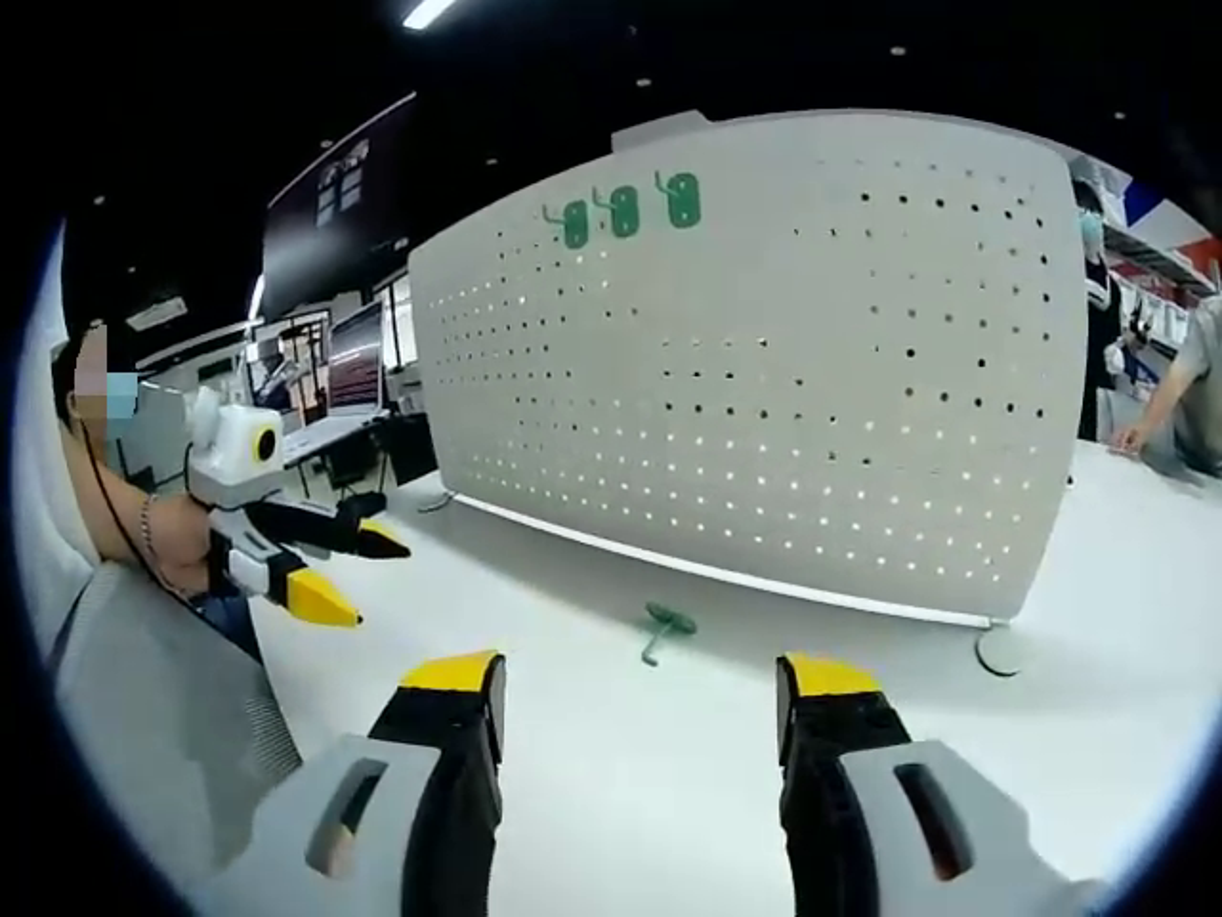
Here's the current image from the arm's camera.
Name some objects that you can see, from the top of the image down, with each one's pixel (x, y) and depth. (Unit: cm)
black monitor: [356, 344], 73.7 cm
laptop: [356, 352], 73.9 cm
white pegboard: [844, 354], 23.3 cm
green hook: [669, 619], 29.4 cm

